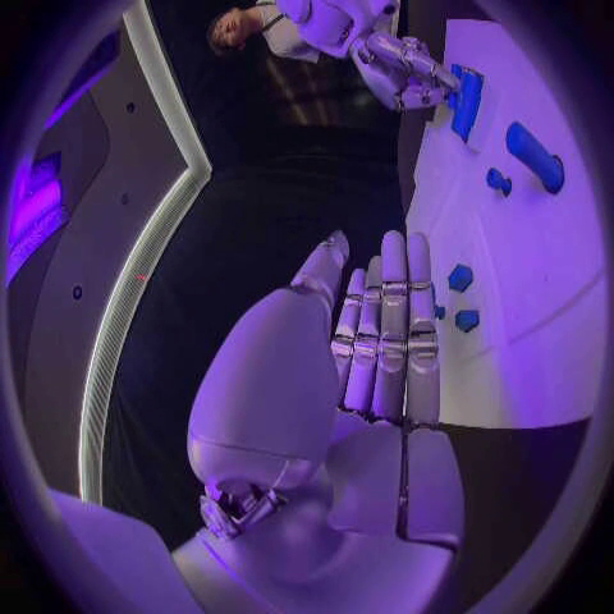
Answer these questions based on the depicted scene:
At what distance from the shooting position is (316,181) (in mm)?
910

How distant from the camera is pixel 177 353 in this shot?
77.1cm

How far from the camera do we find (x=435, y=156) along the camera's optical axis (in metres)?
0.184

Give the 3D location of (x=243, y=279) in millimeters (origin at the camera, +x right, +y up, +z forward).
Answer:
(-316, 105, 804)

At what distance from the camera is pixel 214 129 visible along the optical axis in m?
1.006

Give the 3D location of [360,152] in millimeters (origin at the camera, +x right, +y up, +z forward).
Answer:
(331, 791, 920)

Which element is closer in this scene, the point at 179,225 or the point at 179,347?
the point at 179,347

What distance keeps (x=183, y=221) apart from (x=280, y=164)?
886mm

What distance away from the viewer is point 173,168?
3.277ft

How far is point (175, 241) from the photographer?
1095mm

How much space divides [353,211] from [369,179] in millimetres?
232

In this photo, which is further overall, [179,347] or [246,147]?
[246,147]

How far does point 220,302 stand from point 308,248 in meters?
0.483

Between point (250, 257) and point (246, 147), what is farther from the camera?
point (246, 147)

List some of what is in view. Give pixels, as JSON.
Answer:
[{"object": "board", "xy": [537, 294]}, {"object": "blue block", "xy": [467, 101]}]

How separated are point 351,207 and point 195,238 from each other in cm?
103.6

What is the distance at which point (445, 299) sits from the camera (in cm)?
17.2

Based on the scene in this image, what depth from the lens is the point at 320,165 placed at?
0.951 m
